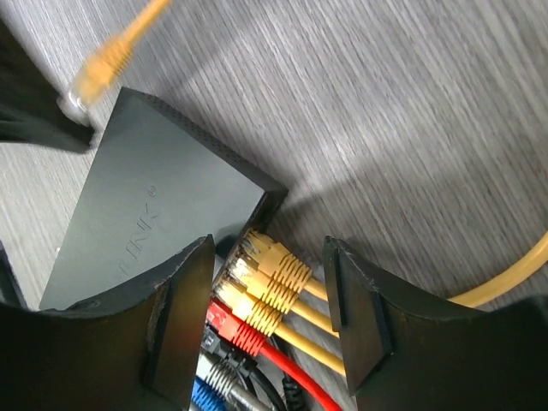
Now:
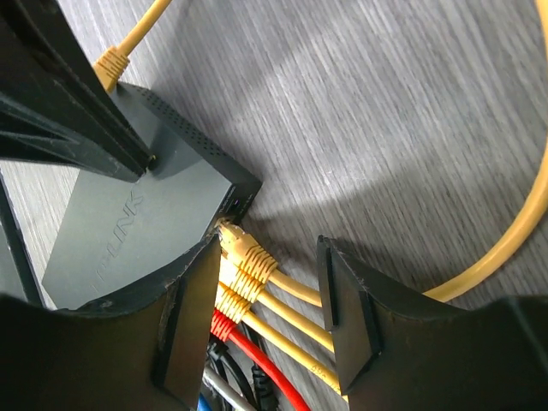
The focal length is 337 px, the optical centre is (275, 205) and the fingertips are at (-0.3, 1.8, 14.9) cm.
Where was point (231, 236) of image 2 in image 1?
[262, 246]
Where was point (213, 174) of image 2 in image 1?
[243, 180]
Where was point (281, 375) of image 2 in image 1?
[314, 384]
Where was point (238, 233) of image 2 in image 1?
[269, 243]
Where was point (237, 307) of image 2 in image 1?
[269, 320]
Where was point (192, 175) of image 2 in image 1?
[217, 184]
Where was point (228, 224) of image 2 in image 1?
[256, 234]
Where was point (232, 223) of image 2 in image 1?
[259, 232]
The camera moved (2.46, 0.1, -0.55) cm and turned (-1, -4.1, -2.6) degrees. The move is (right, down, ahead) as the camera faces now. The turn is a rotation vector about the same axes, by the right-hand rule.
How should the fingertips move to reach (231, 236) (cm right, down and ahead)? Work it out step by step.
Same point in image 1: (262, 246)
Lens distortion: small
With the camera's turn undone = (262, 246) rotated by (1, 4.1, 2.6) degrees = (284, 240)
Disparity in x = 284 - 231 = 53 px
Pixels from centre = 284 - 275 = 9 px
Depth = (focal length * move right - pixels from centre * move ahead) / disparity = (337 * 2.46 - 9 * (-0.55)) / 53 = (829.02 - (-4.95)) / 53 = 833.97 / 53 = 15.7 cm
Right of the camera = (x - centre x) * depth / focal length = (231 - 275) * 15.7 / 337 = -2.0 cm
Down from the camera = (y - centre y) * depth / focal length = (236 - 205) * 15.7 / 337 = 1.4 cm
From the fingertips = (right, down, depth) - fingertips = (-2.0, 1.4, 15.7) - (-0.3, 1.8, 14.9) = (-1.7, -0.4, 0.8) cm
Is that point where the fingertips would close? maybe
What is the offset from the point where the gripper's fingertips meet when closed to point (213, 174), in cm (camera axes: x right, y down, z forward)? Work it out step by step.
Same point in image 1: (243, 180)
Lens distortion: small
With the camera's turn undone = (243, 180) rotated by (1, 4.1, 2.6) degrees = (268, 173)
Disparity in x = 268 - 213 = 55 px
Pixels from centre = 268 - 275 = -7 px
Depth = (focal length * move right - pixels from centre * move ahead) / disparity = (337 * 2.46 - (-7) * (-0.55)) / 55 = (829.02 - 3.85) / 55 = 825.17 / 55 = 15.0 cm
Right of the camera = (x - centre x) * depth / focal length = (213 - 275) * 15.0 / 337 = -2.8 cm
Down from the camera = (y - centre y) * depth / focal length = (174 - 205) * 15.0 / 337 = -1.4 cm
From the fingertips = (right, down, depth) - fingertips = (-2.8, -1.4, 15.0) - (-0.3, 1.8, 14.9) = (-2.5, -3.2, 0.1) cm
Is that point where the fingertips would close? no
